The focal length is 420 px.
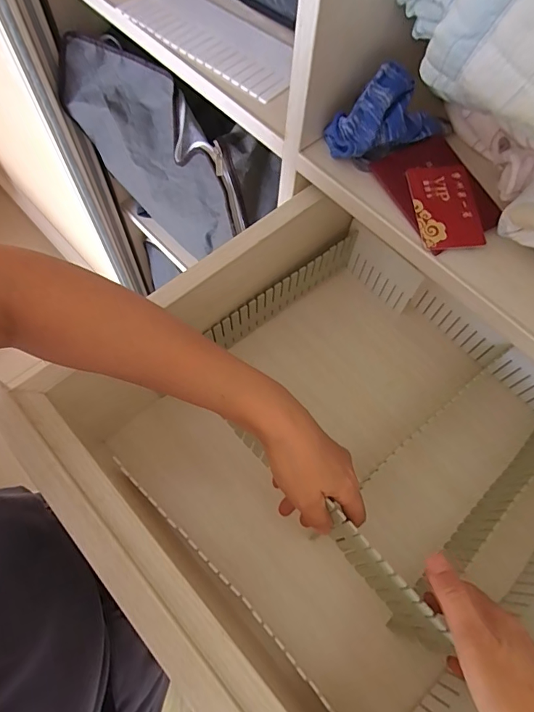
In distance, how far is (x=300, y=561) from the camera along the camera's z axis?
0.444 m

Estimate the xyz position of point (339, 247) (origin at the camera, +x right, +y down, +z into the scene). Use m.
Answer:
(0.089, -0.134, 0.523)

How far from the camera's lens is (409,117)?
1.284 ft

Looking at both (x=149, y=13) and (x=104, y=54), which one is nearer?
(x=149, y=13)

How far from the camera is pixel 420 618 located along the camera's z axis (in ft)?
1.036

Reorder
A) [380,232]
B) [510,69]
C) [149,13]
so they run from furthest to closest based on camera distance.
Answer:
[149,13] → [380,232] → [510,69]

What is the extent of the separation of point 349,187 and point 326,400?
259 mm

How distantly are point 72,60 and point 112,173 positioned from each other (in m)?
0.186

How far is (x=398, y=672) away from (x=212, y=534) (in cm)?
22.0

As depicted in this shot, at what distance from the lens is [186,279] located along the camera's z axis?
382mm

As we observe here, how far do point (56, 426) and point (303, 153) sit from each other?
32.9cm

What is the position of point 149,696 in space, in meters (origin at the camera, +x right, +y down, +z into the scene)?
(-0.098, 0.284, 0.354)

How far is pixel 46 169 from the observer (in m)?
1.393

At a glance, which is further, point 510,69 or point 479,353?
point 479,353

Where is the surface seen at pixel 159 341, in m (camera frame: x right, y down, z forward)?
(-0.068, -0.009, 0.271)

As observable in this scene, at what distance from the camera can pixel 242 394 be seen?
0.288 m

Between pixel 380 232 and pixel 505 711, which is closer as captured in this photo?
pixel 505 711

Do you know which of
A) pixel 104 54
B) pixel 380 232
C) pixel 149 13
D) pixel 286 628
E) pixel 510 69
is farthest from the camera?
pixel 104 54

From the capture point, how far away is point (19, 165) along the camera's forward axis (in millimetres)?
1414

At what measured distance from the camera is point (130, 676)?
348 millimetres

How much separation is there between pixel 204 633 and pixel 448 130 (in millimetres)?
481

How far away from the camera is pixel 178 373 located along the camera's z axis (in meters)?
0.281

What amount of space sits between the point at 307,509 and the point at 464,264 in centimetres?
24.1
